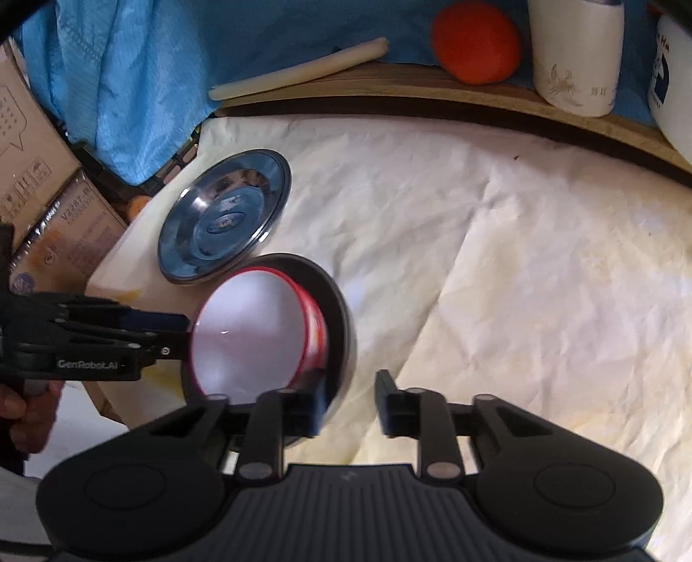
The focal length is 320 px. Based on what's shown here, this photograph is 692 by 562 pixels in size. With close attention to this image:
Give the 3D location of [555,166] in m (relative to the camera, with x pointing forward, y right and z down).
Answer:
(0.203, 0.165, -0.106)

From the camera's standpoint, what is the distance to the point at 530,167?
213 mm

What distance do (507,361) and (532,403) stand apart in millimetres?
30

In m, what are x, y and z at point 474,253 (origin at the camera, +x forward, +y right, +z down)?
(0.207, 0.085, -0.030)

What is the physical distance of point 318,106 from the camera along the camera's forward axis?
1.044ft

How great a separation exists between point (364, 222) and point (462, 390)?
0.486ft

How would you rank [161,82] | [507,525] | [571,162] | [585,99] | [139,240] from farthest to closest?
[139,240]
[161,82]
[571,162]
[585,99]
[507,525]

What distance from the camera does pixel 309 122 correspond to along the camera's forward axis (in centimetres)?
32.7

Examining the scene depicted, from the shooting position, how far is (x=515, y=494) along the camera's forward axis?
44 mm

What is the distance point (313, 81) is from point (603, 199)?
288 mm

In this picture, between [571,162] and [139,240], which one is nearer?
[571,162]

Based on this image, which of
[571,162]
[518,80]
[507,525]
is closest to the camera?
[507,525]

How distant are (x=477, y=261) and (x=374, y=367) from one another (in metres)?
0.099

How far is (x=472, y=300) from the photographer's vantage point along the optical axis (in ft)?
0.639

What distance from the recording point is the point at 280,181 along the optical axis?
272 millimetres

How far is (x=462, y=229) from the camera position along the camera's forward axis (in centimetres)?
21.7

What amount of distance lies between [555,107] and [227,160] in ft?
1.077

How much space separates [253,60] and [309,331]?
36.2cm

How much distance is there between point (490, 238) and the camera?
0.679 feet

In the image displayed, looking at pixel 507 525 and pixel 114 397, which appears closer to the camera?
pixel 507 525

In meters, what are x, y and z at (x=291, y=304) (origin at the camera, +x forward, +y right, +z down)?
(0.150, -0.028, 0.004)

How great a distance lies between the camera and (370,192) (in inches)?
10.31
